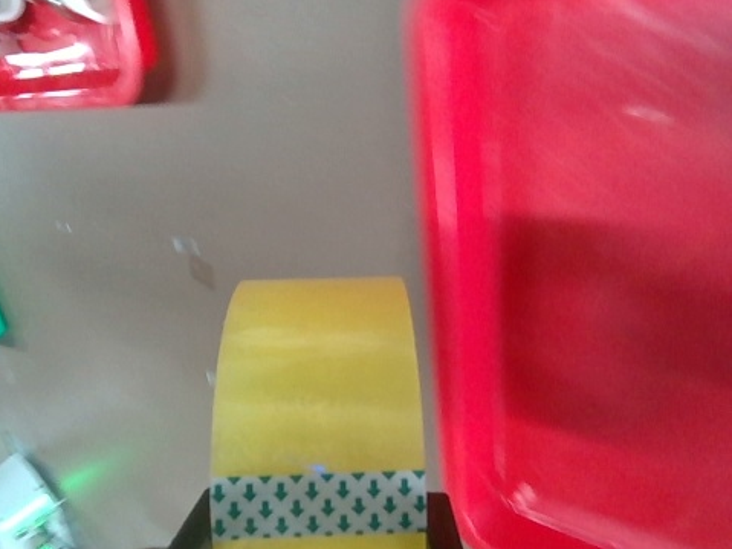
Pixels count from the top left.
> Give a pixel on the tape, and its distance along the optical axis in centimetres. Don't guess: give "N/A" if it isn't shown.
(320, 398), 13 cm
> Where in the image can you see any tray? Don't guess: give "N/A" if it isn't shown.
(671, 323)
